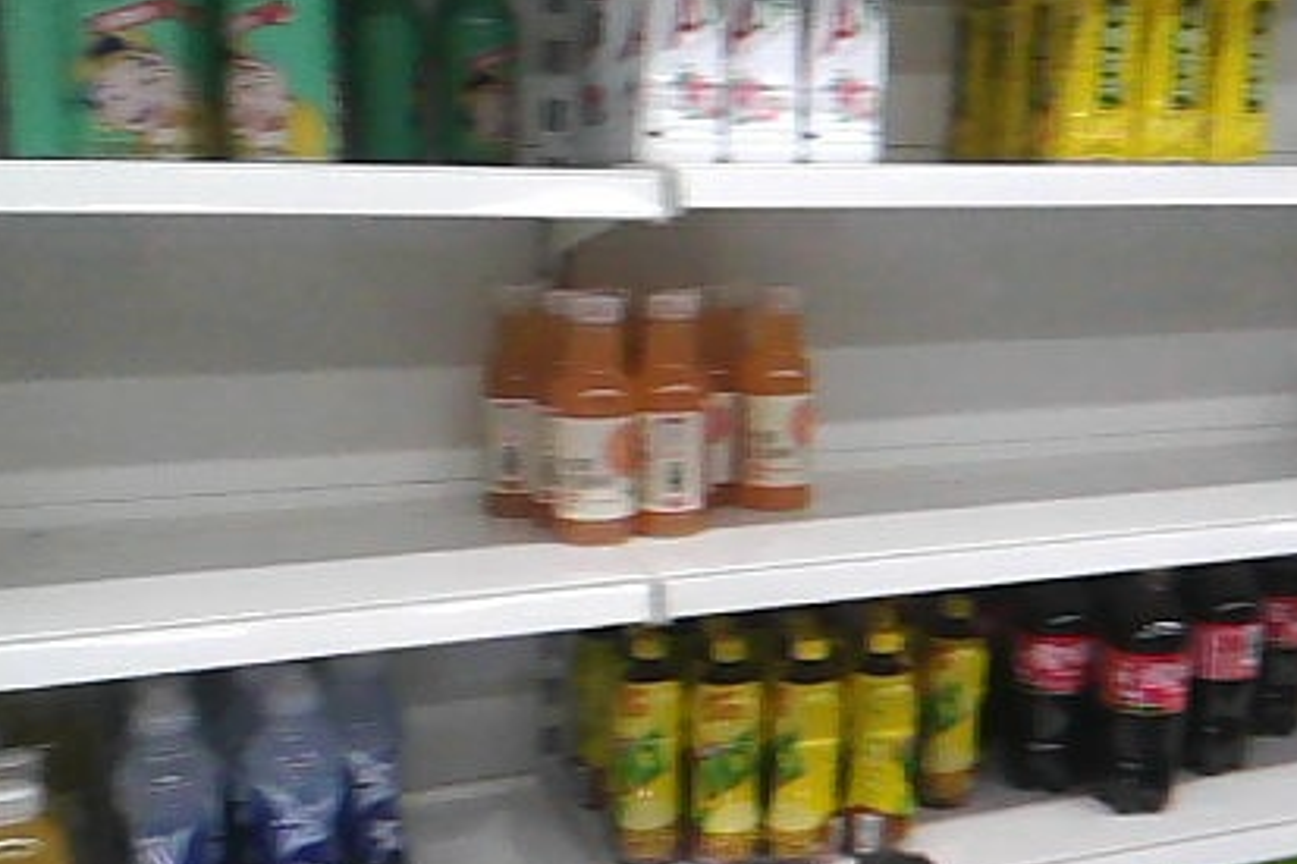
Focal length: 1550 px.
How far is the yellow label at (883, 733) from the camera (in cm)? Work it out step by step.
Physical span ≈ 12.1 cm
Opposite edges: (881, 811), (885, 676)
Apparent span = sqrt((885 - 881)^2 + (811 - 676)^2) = 135 px
Depth = focal length * physical span / apparent span = 1550 * 12.1 / 135 = 138.9 cm
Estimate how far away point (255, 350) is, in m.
1.26
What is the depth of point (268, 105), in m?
1.01
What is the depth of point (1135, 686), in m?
1.42
